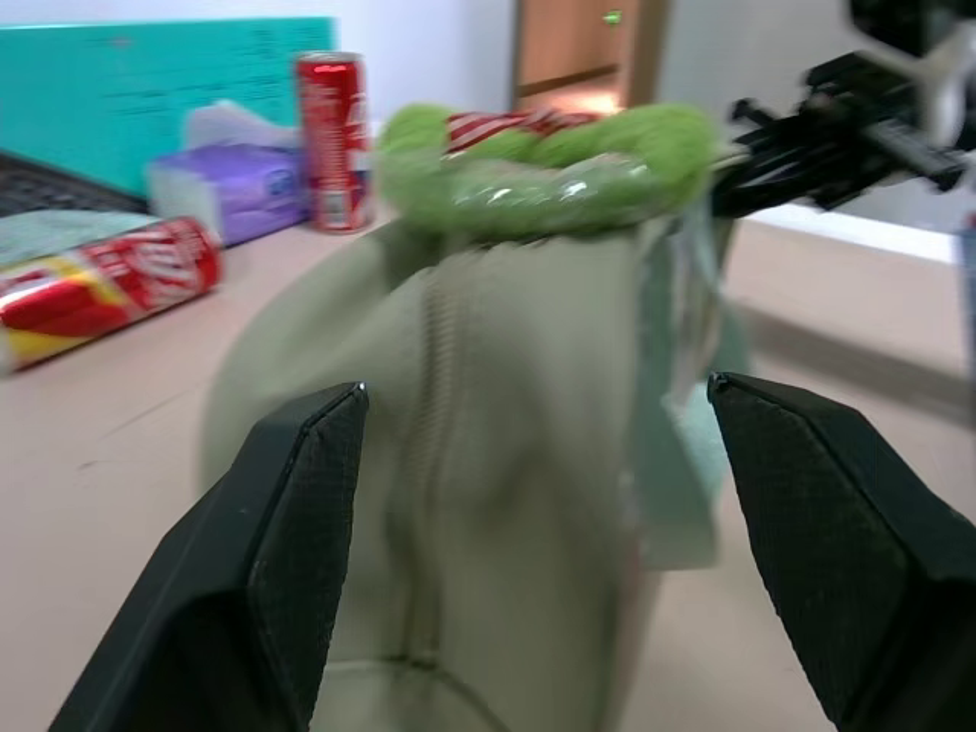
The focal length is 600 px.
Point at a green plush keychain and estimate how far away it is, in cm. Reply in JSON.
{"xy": [626, 168], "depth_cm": 12.4}
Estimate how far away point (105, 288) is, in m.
0.35
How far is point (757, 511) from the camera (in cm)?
8.7
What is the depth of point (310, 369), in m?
0.11
